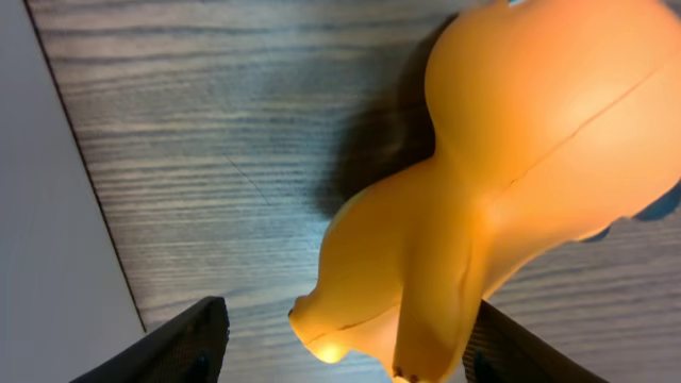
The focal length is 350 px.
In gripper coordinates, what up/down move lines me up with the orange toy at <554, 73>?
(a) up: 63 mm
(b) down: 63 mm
a
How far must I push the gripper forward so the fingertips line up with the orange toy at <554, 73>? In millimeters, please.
5 mm
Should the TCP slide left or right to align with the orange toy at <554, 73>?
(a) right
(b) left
a
